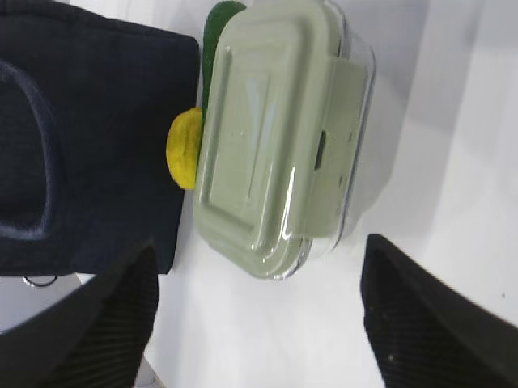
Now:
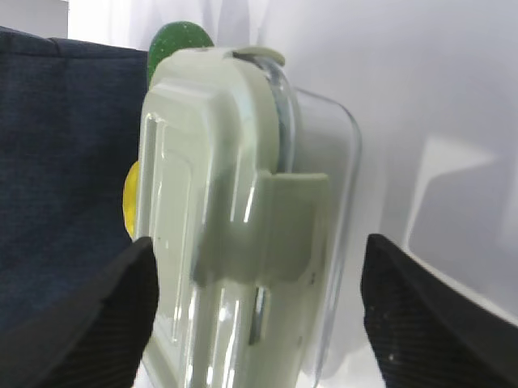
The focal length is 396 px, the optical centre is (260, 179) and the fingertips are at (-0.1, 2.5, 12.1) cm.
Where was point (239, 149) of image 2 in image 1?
[315, 43]
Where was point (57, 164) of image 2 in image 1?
[113, 115]
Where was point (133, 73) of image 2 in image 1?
[172, 49]
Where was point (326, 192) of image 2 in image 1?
[363, 78]
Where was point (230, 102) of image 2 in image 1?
[306, 19]
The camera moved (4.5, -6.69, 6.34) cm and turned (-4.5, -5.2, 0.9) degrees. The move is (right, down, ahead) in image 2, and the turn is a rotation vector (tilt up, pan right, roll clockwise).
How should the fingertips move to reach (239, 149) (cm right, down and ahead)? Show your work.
Same point in image 1: (315, 43)
Lens distortion: small
With the camera's turn undone = (315, 43) rotated by (4.5, 5.2, -0.9) degrees = (352, 3)
Parallax in y = 3 - 149 = -146 px
Pixels from centre = 3 - 179 = -176 px
Depth = (focal length * move down - pixels from centre * move ahead) / parallax = (396 * (-6.69) - (-176) * 6.34) / (-146) = (-2649.24 - (-1115.84)) / (-146) = -1533.4 / (-146) = 10.5 cm
Right of the camera = (x - centre x) * depth / focal length = (239 - 260) * 10.5 / 396 = -0.6 cm
Down from the camera = (y - centre y) * depth / focal length = (149 - 179) * 10.5 / 396 = -0.8 cm
Offset = (right, down, depth) - fingertips = (-0.6, -0.8, 10.5) - (-0.1, 2.5, 12.1) = (-0.5, -3.3, -1.6) cm
If I closed now, would that point be between the fingertips? no
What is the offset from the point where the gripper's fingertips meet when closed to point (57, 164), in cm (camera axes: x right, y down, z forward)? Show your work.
Same point in image 1: (113, 115)
Lens distortion: small
With the camera's turn undone = (113, 115) rotated by (4.5, 5.2, -0.9) degrees = (150, 87)
Parallax in x = 150 - 57 = 93 px
Pixels from centre = 150 - 260 = -110 px
Depth = (focal length * move right - pixels from centre * move ahead) / parallax = (396 * 4.5 - (-110) * 6.34) / 93 = (1782 - (-697.4)) / 93 = 2479.4 / 93 = 26.7 cm
Right of the camera = (x - centre x) * depth / focal length = (57 - 260) * 26.7 / 396 = -13.7 cm
Down from the camera = (y - centre y) * depth / focal length = (164 - 179) * 26.7 / 396 = -1.0 cm
Offset = (right, down, depth) - fingertips = (-13.7, -1.0, 26.7) - (-0.1, 2.5, 12.1) = (-13.6, -3.5, 14.6) cm
If I closed now, would that point be between the fingertips? no
